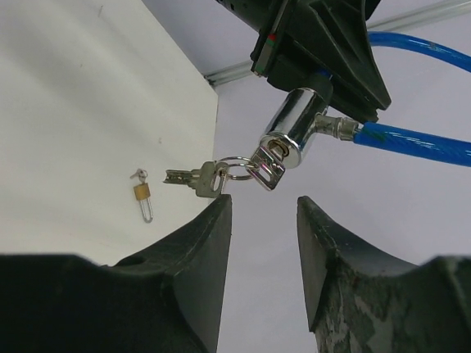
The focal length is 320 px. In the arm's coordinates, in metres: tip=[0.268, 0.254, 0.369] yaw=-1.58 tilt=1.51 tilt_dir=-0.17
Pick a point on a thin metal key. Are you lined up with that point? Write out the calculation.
Thin metal key: pixel (201, 180)
Spot straight below the gripper: left of the image
Error right in the image: about -0.018 m (as if seen from straight overhead; perspective puts the point's pixel right of the landing spot)
Error up in the image: about 0.009 m
Image right, in the arm's axes = (cos(yaw), sin(yaw)) = (cos(-1.58), sin(-1.58)) = (-0.009, -1.000)
Image up, in the arm's axes = (-sin(yaw), cos(yaw)) = (1.000, -0.009)
Move = error right * image right + error up * image up = -0.018 * (-0.009, -1.000) + 0.009 * (1.000, -0.009) = (0.009, 0.018) m
Target = tip + move = (0.268, 0.254) + (0.009, 0.018) = (0.277, 0.272) m
Distance to move = sqrt(0.009^2 + 0.018^2) = 0.02012 m
Lined up (within 0.02 m)? 0.02012 >= 0.02, so no
